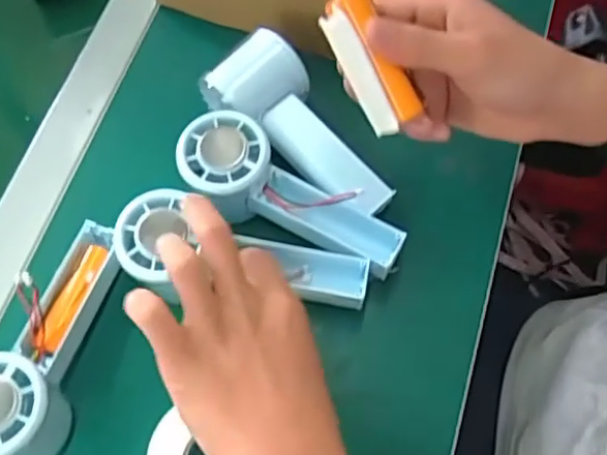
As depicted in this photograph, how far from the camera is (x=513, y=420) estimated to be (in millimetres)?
464

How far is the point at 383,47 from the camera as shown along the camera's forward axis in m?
0.321

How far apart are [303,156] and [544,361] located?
0.224m

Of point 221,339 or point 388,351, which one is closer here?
point 221,339

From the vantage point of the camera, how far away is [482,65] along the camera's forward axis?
0.319 m

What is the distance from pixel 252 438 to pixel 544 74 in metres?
0.230

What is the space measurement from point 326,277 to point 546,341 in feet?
0.585

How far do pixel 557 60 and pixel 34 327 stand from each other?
1.064ft

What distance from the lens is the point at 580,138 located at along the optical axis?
366 mm

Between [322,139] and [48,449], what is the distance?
0.829 feet

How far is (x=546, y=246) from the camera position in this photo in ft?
4.026

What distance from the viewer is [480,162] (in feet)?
1.405

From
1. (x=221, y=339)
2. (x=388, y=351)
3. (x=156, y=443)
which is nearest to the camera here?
(x=221, y=339)

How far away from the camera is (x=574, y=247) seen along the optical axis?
1.226 metres

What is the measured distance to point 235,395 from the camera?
0.295m

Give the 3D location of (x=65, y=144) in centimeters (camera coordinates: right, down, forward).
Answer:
(-17.3, -6.1, 46.2)

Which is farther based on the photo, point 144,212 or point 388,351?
point 388,351

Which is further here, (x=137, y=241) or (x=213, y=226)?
(x=137, y=241)

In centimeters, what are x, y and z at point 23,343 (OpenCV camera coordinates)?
(-16.3, 6.7, 36.9)

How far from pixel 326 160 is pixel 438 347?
0.492 feet

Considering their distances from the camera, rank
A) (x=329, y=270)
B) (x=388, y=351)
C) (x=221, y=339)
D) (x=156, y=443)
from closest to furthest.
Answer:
(x=221, y=339) < (x=156, y=443) < (x=329, y=270) < (x=388, y=351)

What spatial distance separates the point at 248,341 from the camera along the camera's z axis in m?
0.305

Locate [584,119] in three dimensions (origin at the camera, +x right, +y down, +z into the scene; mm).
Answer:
(152, -59, 352)
